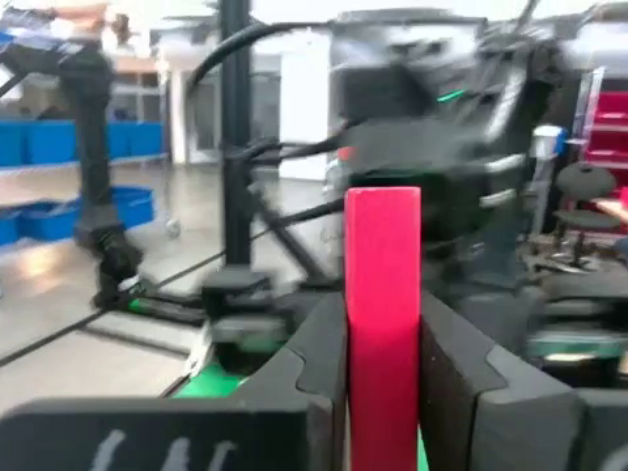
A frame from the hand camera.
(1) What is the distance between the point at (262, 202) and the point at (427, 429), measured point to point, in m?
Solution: Roughly 0.523 metres.
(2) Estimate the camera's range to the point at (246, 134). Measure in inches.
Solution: Close to 22.6 inches.
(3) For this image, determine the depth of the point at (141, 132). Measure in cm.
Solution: Roughly 338.4 centimetres from the viewpoint.
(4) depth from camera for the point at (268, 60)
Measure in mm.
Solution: 4512 millimetres, roughly.
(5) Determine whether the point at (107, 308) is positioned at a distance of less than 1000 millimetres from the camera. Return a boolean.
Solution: true
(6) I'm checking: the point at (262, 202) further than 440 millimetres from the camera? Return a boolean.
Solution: true
